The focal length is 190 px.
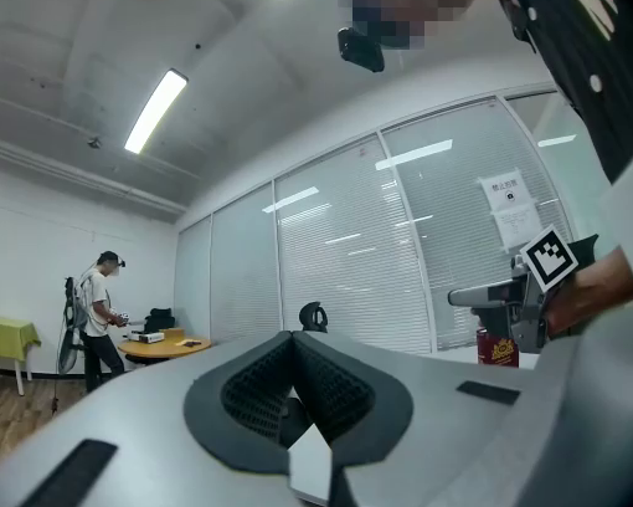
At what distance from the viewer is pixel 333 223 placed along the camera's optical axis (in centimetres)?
141.3

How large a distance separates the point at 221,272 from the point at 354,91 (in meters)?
2.380

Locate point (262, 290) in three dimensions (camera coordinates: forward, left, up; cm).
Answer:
(162.5, 47.9, -33.5)

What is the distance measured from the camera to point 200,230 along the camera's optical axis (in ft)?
7.553

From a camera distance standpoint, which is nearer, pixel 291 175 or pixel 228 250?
pixel 291 175

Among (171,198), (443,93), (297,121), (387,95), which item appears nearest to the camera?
(443,93)

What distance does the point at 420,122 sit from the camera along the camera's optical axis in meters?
1.184

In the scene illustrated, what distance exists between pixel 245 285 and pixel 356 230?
1.164m

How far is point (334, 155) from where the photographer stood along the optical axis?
149.3cm

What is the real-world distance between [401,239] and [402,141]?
29.94 inches

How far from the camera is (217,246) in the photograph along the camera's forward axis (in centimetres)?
204.2

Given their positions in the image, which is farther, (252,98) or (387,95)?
(252,98)

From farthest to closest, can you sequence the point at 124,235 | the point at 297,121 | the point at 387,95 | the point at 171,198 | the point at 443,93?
the point at 171,198 > the point at 124,235 > the point at 297,121 > the point at 387,95 > the point at 443,93

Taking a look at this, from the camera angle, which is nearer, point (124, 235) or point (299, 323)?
point (299, 323)

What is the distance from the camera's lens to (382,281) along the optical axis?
1.199 metres

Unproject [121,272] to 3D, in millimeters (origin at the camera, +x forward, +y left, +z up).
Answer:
(1878, 2804, -343)

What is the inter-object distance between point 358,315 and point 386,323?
0.193 m

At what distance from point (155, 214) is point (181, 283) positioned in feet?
4.439

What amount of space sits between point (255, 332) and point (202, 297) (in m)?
0.969

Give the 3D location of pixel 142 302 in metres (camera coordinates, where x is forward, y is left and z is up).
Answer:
(2.096, 2.586, -0.803)

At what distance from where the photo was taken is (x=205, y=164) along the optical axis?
2.552 m

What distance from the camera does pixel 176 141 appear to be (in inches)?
83.39

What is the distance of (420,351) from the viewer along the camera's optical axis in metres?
1.025
